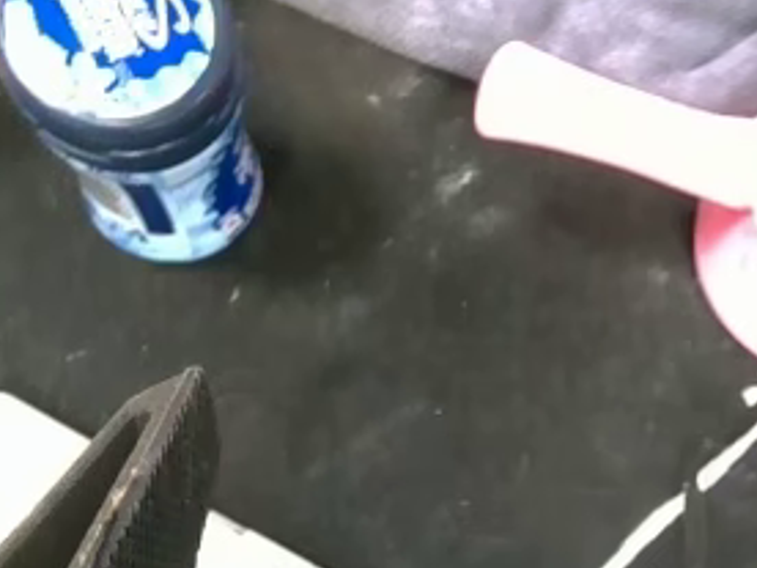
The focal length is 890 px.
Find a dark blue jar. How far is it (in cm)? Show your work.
Pixel: (119, 67)
Opposite edges: (23, 112), (242, 75)
Size in pixels = sqrt((242 - 23)**2 + (112 - 75)**2) = 222 px
True size ~ 4.4 cm
Distance = focal length * true size / size in pixels = 890 * 4.4 / 222 = 17.6 cm
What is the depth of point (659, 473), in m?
0.265
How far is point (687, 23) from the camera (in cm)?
25.9
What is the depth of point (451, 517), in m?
0.253
